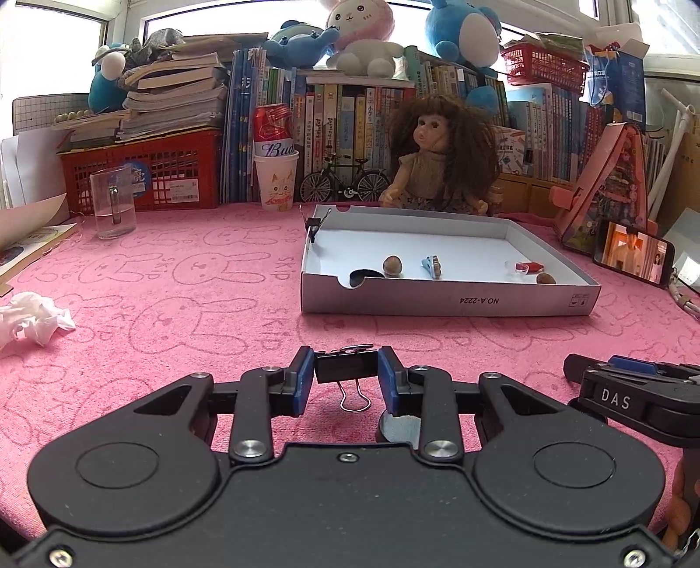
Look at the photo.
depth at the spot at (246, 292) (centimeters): 28.6
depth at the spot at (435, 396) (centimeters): 8.4
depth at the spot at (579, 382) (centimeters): 18.4
